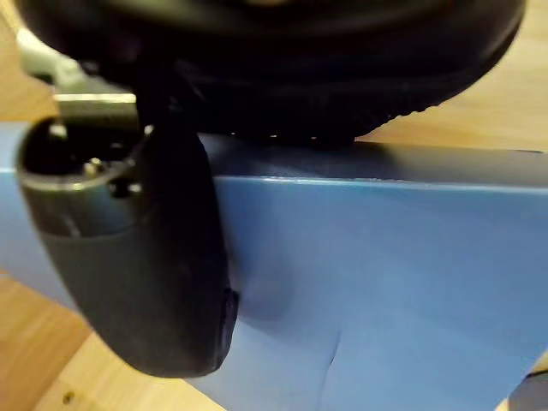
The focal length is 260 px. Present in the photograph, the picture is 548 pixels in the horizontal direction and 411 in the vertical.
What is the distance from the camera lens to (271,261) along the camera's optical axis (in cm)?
7.4

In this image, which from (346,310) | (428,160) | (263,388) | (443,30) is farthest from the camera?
(263,388)

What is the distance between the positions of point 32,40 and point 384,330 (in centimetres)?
11.2

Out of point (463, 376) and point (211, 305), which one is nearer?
point (211, 305)

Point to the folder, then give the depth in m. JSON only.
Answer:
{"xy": [385, 274], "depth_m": 0.073}

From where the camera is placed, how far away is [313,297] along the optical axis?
0.08m

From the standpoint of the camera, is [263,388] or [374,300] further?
[263,388]

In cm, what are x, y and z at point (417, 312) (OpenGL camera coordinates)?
(4.2, -3.2, -7.9)

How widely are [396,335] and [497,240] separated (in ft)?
0.15

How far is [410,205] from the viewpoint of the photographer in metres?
0.06

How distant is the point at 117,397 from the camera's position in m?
0.31

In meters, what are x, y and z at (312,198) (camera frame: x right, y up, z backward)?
(0.008, 0.002, -0.063)

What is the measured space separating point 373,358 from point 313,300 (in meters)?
0.04

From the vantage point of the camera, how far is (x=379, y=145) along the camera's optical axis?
69 mm

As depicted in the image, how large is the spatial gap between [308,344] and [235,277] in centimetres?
4.1

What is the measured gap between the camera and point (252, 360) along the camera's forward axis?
112mm

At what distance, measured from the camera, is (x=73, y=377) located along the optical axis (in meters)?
0.33

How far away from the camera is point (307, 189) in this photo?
0.204ft
